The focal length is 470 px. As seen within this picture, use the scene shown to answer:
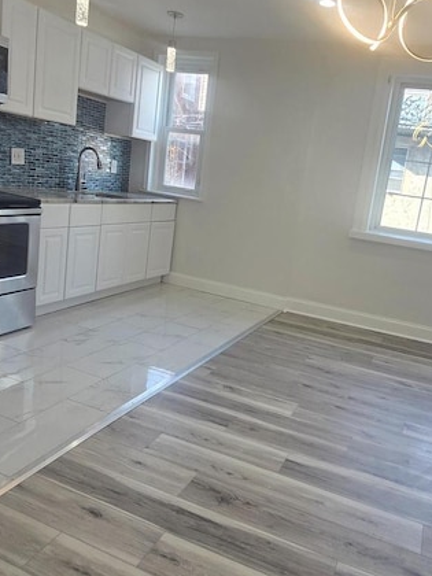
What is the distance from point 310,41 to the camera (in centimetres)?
422

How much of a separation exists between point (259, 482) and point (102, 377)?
1220mm

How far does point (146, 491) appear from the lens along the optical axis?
189 centimetres

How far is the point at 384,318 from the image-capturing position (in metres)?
4.34

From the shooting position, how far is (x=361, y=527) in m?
1.79

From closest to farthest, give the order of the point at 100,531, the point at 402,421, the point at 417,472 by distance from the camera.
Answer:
the point at 100,531, the point at 417,472, the point at 402,421

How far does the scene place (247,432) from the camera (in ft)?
7.79

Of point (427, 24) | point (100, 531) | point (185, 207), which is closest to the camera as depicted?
point (100, 531)

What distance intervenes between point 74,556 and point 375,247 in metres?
3.60

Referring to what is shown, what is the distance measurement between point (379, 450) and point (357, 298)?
7.56ft

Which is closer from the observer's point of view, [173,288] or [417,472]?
[417,472]

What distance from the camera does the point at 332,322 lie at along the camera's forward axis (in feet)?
14.6

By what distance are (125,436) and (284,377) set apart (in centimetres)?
121

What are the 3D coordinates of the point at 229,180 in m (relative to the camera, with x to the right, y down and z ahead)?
(0.16, -1.10, 4.79)

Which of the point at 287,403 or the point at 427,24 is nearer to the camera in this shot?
the point at 287,403

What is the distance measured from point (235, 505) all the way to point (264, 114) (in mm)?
3708

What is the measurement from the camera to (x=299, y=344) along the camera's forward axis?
3.74 metres

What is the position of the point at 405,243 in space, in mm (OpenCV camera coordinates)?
(1742, -406, 4152)

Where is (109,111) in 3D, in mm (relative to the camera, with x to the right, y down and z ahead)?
(-1022, -1727, 4692)

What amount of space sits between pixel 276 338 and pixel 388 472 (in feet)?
5.84

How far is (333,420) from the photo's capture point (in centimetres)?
258

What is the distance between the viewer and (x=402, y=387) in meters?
3.10
